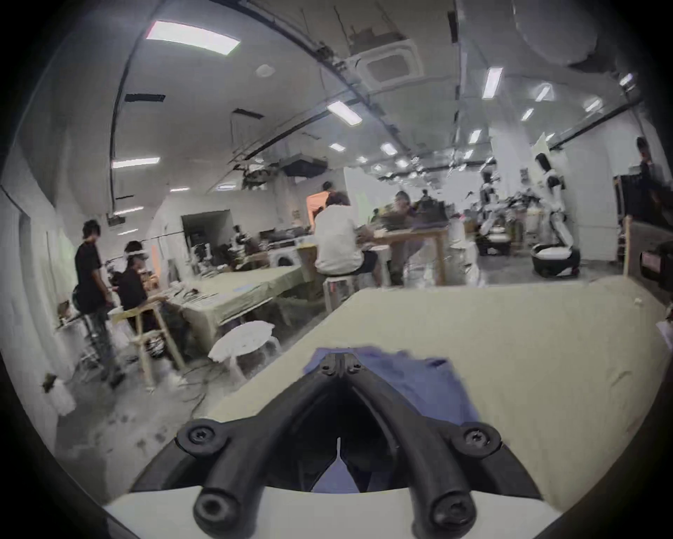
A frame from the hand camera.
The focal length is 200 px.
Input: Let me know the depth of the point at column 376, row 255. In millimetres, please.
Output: 2077
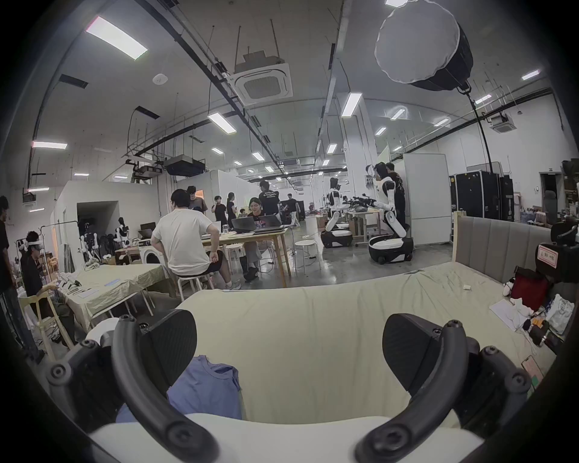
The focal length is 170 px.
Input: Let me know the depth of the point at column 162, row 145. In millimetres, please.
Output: 5234
